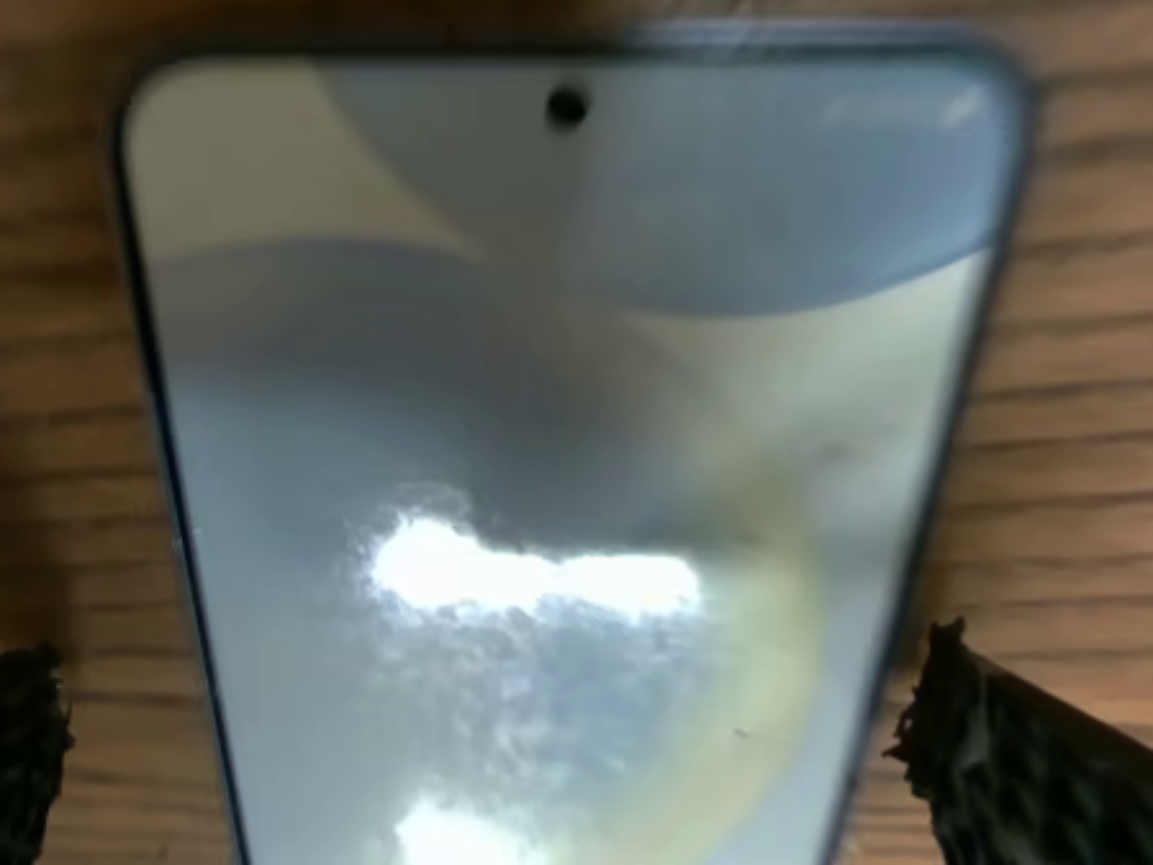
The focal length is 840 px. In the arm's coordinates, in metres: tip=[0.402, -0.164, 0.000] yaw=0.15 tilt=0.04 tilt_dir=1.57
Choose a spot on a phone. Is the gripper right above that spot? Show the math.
Phone: at (558, 286)
Going straight down, the gripper lands at: (453, 684)
Error right in the picture ~ 0.009 m
Error up in the picture ~ 0.048 m
Picture right, in the arm's axes = (cos(yaw), sin(yaw)) = (cos(0.15), sin(0.15)) = (0.989, 0.149)
Picture up, in the arm's axes = (-sin(yaw), cos(yaw)) = (-0.149, 0.989)
Move = error right * picture right + error up * picture up = 0.009 * (0.989, 0.149) + 0.048 * (-0.149, 0.989) = (0.002, 0.049) m
Goal = tip + move = (0.402, -0.164) + (0.002, 0.049) = (0.404, -0.115) m
Distance to move = sqrt(0.002**2 + 0.049**2) = 0.049 m
Lined up (within 0.02 m)? 0.049 >= 0.02, so no
